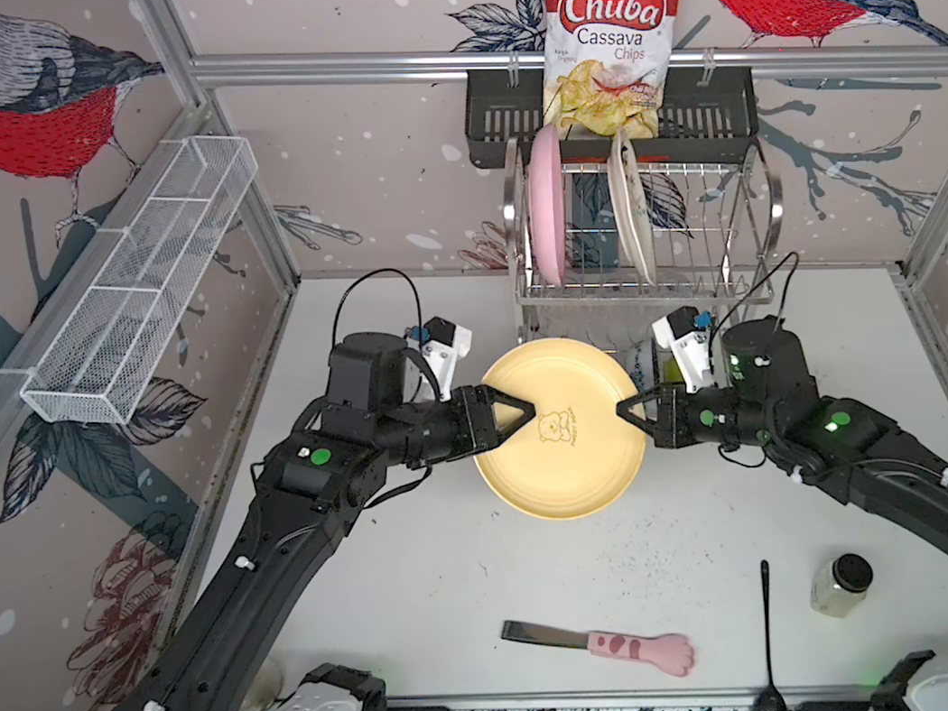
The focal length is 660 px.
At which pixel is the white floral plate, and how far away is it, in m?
(627, 171), 0.862 m
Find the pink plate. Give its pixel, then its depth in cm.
(545, 180), 71.2 cm
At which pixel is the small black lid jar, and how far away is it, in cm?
(838, 586), 77.3 cm
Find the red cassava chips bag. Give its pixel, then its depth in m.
(608, 22), 0.841 m
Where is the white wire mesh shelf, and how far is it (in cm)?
(130, 287), 78.8 cm
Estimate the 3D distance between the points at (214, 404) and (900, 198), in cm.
120.8
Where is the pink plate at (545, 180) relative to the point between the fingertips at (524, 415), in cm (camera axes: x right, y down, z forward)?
2.5, -25.7, -2.0
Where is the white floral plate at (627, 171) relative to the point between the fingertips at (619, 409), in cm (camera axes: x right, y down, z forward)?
1.7, -30.0, 9.8
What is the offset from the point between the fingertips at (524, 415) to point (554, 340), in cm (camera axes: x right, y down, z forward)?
3.4, -8.3, 1.9
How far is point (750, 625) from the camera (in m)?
0.829
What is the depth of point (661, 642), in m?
0.801
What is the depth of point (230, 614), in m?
0.441
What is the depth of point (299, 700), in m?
0.607
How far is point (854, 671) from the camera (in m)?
0.800
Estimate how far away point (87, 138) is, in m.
0.788
